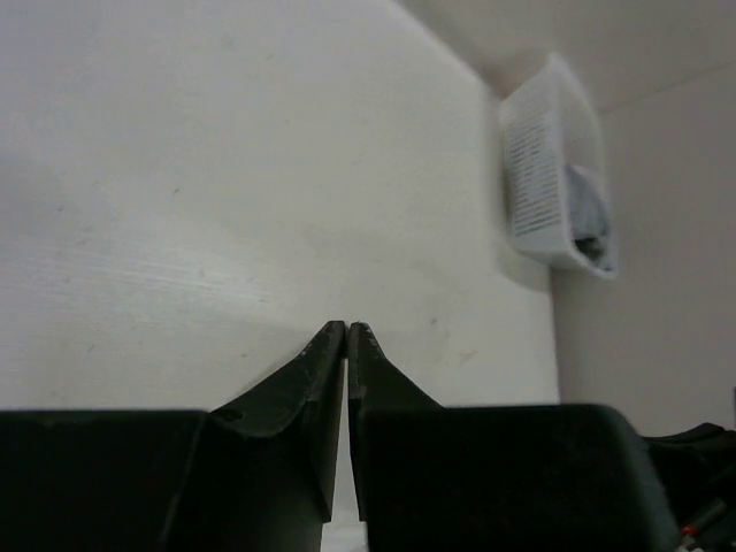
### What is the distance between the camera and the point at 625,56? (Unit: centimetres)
73.1

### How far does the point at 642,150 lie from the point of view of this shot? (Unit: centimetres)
82.0

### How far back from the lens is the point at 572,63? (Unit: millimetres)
753

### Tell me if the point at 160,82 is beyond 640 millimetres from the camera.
Nope.

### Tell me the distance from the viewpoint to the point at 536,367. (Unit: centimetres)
74.3

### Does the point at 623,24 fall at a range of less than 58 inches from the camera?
Yep.

